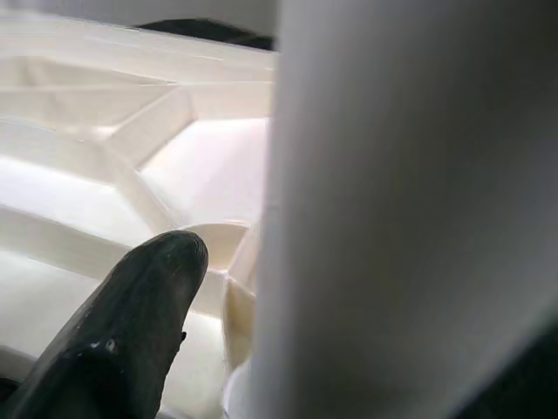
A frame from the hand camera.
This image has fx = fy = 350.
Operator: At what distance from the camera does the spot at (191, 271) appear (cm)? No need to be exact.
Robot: roughly 9 cm
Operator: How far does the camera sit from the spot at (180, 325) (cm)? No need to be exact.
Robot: roughly 8 cm
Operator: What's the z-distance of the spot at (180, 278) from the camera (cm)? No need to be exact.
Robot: roughly 8 cm
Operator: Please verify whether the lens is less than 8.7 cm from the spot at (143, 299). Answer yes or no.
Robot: yes
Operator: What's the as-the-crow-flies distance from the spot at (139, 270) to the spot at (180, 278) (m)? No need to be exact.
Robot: roughly 0.01 m
